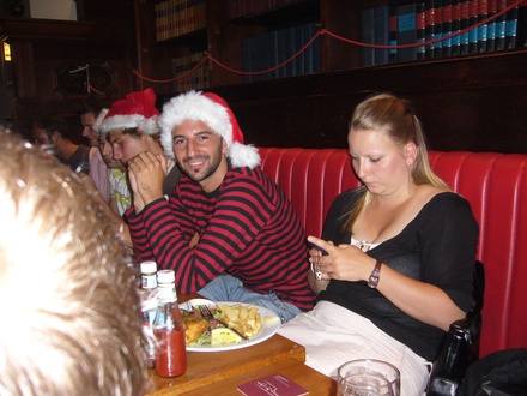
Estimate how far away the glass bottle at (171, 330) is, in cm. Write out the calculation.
Edges: (167, 269), (171, 377)
Real span ≈ 20.2 cm
Span in the image = sqrt((171 - 167)^2 + (377 - 269)^2) = 108 px
Focal length ≈ 530 px
Distance from the camera = focal length * real span / span in the image = 530 * 20.2 / 108 = 99.1 cm
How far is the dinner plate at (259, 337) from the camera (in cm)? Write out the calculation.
Edges: (181, 312), (272, 312)
Real span ≈ 20.2 cm
Span in the image = 272 - 181 = 91 px
Distance from the camera = focal length * real span / span in the image = 530 * 20.2 / 91 = 117.6 cm
